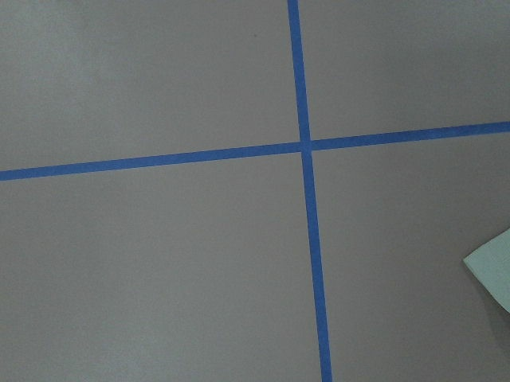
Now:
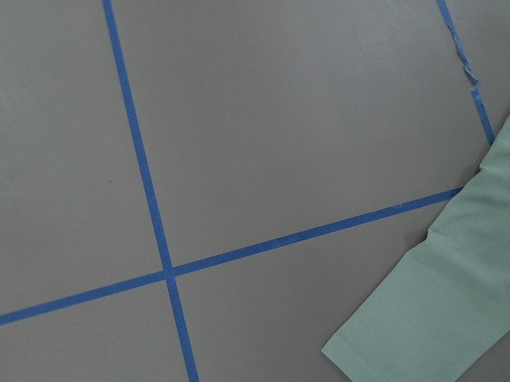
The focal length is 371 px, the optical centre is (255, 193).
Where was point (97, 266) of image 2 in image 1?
[232, 125]
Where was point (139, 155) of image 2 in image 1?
[292, 11]
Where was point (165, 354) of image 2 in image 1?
[290, 229]
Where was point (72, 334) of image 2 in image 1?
[199, 191]
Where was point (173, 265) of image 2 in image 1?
[311, 138]
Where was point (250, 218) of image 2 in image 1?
[408, 100]
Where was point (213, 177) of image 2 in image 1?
[372, 46]
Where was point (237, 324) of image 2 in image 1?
[373, 213]
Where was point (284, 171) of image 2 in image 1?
[458, 50]
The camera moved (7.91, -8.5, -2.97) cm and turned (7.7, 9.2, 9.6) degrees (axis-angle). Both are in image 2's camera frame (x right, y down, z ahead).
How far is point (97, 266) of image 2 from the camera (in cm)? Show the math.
Match in image 1: (232, 125)
Lens distortion: small
Corrected for the turn = (232, 125) rotated by (-7.7, -9.2, -9.6) degrees = (165, 184)
Shift in y = 184 − 266 = -82 px
Pixels from centre = 184 − 193 = -9 px
Depth = (focal length × move down − pixels from centre × move ahead) ÷ shift = (371 × (-8.5) − (-9) × (-2.97)) ÷ (-82) = (-3153.5 − 26.73) ÷ (-82) = -3180.23 ÷ (-82) = 38.8 cm
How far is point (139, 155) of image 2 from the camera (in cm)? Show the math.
Match in image 1: (292, 11)
Lens distortion: small
Corrected for the turn = (292, 11) rotated by (-7.7, -9.2, -9.6) degrees = (207, 70)
Shift in y = 70 − 155 = -85 px
Pixels from centre = 70 − 193 = -123 px
Depth = (focal length × move down − pixels from centre × move ahead) ÷ shift = (371 × (-8.5) − (-123) × (-2.97)) ÷ (-85) = (-3153.5 − 365.31) ÷ (-85) = -3518.81 ÷ (-85) = 41.4 cm
